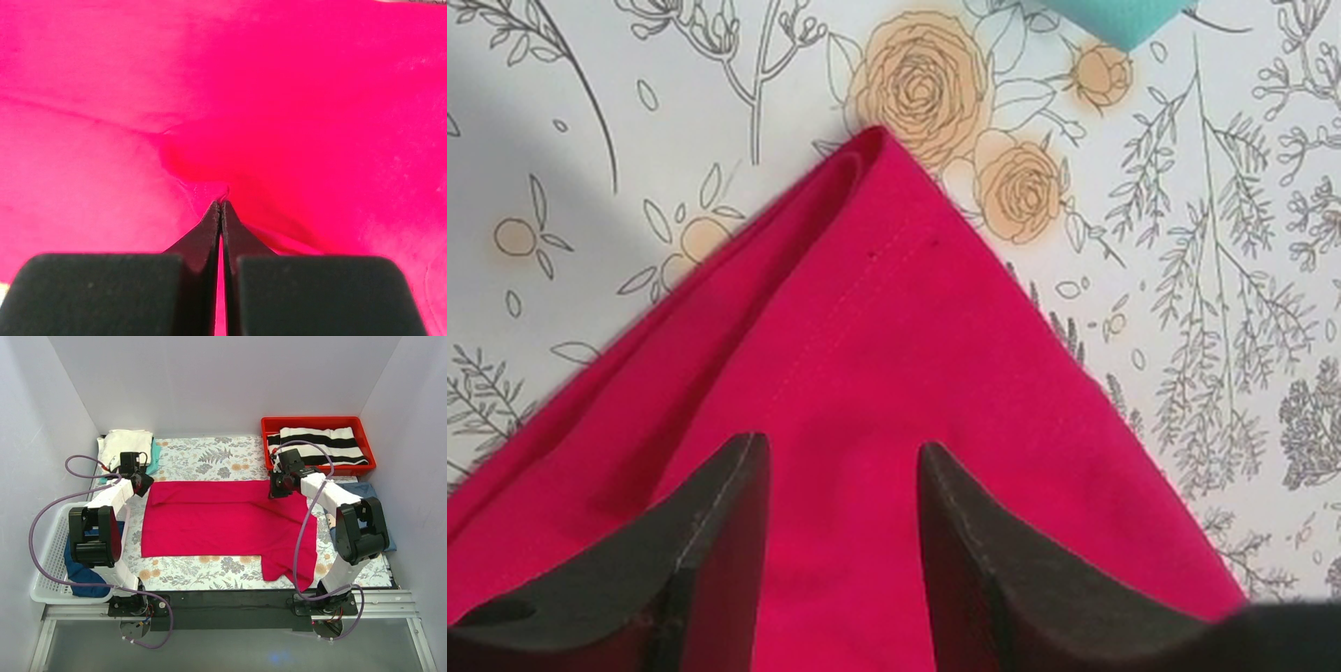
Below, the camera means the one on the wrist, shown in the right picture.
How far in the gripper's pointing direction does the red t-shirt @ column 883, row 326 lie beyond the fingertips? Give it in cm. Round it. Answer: 6 centimeters
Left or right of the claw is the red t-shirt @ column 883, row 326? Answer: right
